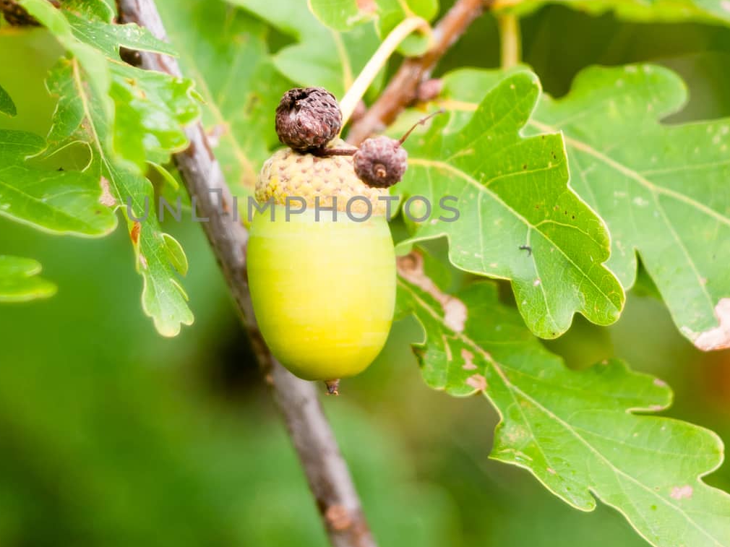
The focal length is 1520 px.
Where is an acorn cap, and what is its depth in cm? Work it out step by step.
Position in the image: (316, 183)
Edges: (259, 170), (387, 202)
Apparent size = sqrt((387 - 259)^2 + (202 - 170)^2) = 132 px
Actual size ≈ 1.5 cm
Distance = focal length * actual size / apparent size = 1520 * 1.5 / 132 = 17.3 cm
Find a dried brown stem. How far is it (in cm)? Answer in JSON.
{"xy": [454, 24], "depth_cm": 20.0}
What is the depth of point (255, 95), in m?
0.22
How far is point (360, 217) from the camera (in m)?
0.17
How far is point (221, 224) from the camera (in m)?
0.19
